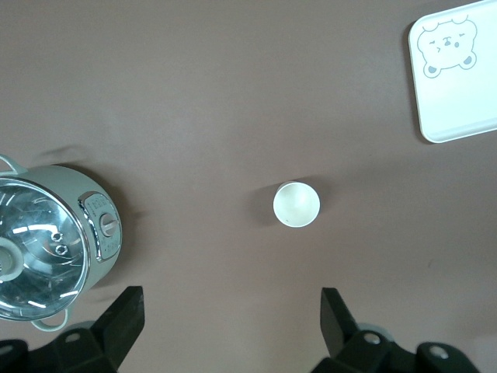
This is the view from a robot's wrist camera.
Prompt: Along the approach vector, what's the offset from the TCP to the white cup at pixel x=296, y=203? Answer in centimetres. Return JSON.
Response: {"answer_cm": 40}

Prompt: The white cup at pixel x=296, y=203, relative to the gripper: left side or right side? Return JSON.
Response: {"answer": "right"}

